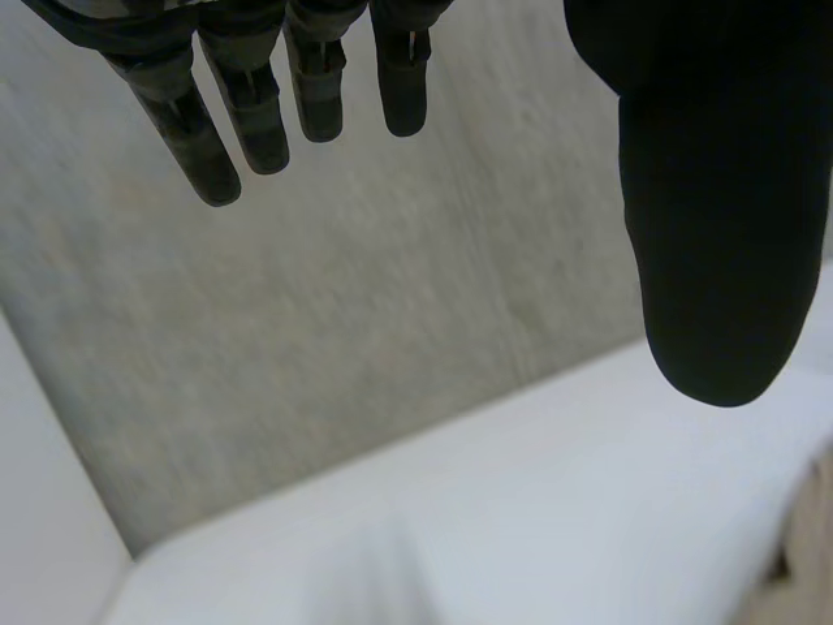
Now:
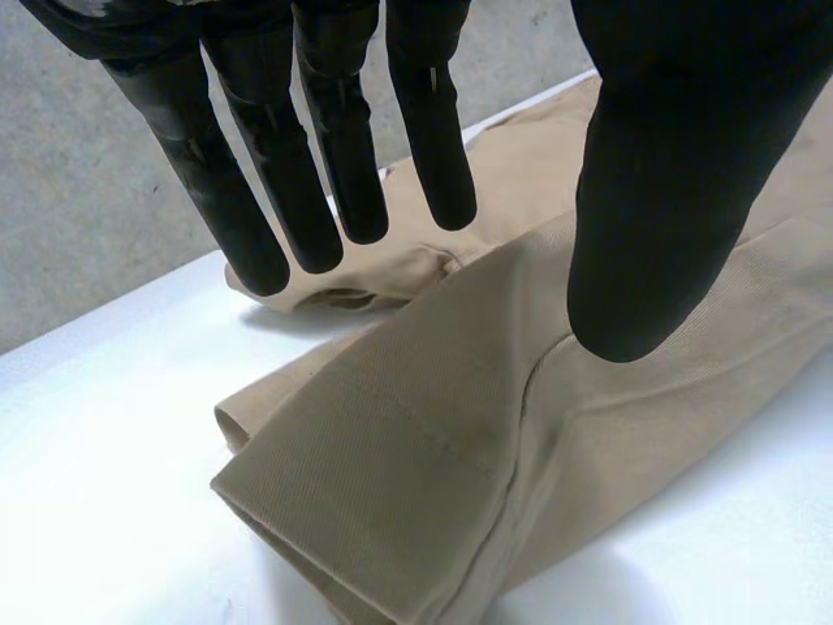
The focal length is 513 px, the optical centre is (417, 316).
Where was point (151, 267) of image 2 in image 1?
[349, 450]
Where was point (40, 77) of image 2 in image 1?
[294, 285]
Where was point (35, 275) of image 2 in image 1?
[254, 450]
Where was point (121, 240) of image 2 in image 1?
[329, 423]
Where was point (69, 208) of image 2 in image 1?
[292, 393]
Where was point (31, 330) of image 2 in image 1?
[240, 498]
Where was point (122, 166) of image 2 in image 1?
[342, 358]
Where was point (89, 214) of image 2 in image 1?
[307, 399]
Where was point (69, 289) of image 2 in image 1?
[278, 464]
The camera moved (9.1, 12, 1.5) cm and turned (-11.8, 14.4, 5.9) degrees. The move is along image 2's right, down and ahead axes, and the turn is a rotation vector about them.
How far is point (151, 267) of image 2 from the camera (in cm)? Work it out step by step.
Same point in image 1: (349, 450)
Lens distortion: small
Without the rotation = (349, 450) rotated by (11.8, -14.4, -5.9) degrees = (224, 359)
Parallax in y = 359 - 267 = 92 px
Pixels from centre = 359 - 316 = 43 px
Depth = (focal length × move down - pixels from centre × move ahead) / parallax = (513 × 12 - 43 × 1.5) / 92 = (6156 - 64.5) / 92 = 6091.5 / 92 = 66.2 cm
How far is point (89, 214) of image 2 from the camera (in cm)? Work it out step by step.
Same point in image 1: (307, 399)
Lens distortion: small
Without the rotation = (307, 399) rotated by (11.8, -14.4, -5.9) degrees = (169, 314)
Parallax in y = 314 - 214 = 100 px
Pixels from centre = 314 - 316 = -2 px
Depth = (focal length × move down - pixels from centre × move ahead) / parallax = (513 × 12 - (-2) × 1.5) / 100 = (6156 - (-3)) / 100 = 6159 / 100 = 61.6 cm
